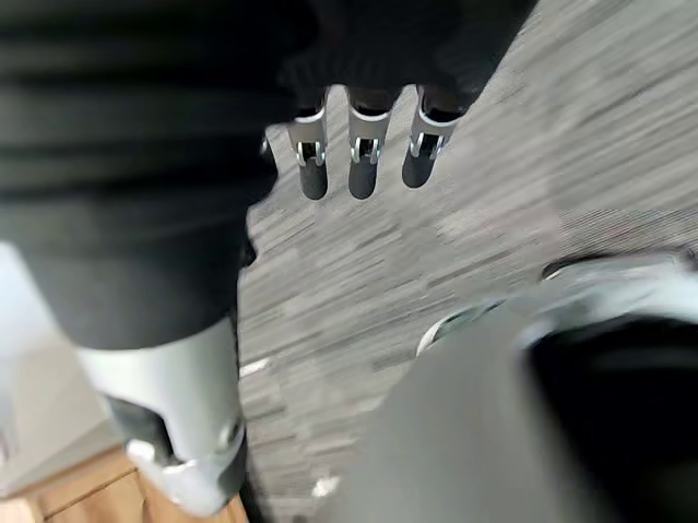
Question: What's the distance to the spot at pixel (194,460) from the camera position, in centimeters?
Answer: 8 centimeters

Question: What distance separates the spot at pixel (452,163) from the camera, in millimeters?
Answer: 817 millimeters

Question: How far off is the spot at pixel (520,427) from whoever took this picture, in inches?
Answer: 5 inches

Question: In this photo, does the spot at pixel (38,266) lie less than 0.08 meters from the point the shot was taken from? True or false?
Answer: True

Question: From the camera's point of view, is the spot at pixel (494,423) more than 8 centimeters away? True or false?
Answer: True

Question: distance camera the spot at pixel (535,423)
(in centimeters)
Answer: 12 centimeters

